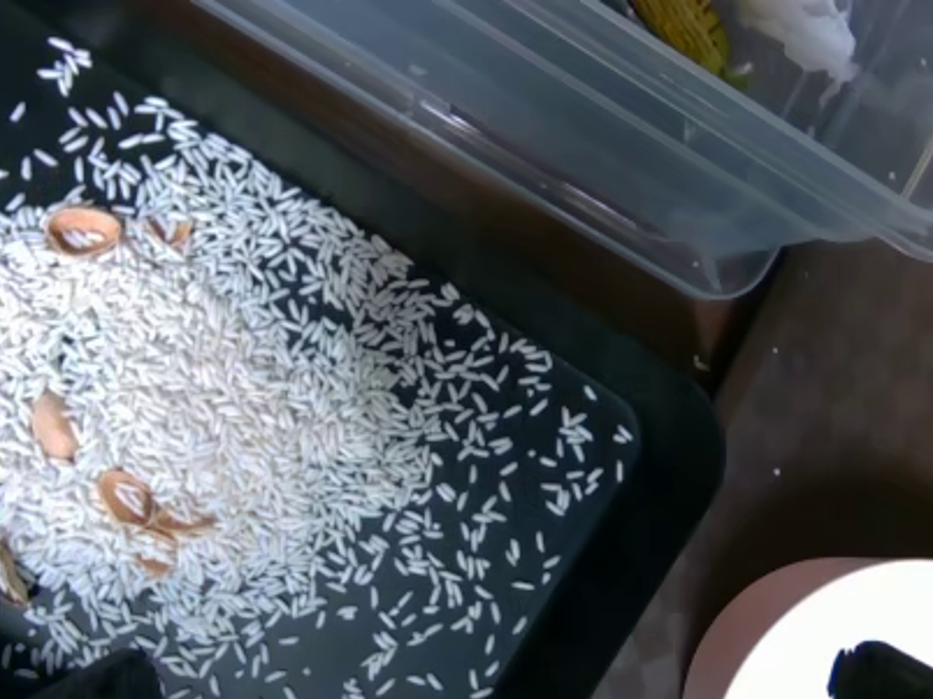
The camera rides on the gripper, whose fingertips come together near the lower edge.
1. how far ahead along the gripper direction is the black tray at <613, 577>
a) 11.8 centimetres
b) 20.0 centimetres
a
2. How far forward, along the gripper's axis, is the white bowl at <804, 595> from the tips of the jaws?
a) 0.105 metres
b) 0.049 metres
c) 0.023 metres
a
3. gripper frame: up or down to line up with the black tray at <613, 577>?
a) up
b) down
b
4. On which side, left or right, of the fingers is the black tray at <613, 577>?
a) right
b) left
a
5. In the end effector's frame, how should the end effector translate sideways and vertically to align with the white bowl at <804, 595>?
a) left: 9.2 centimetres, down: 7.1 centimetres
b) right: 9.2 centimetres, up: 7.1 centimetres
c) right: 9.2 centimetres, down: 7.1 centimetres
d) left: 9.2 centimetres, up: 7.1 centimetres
c
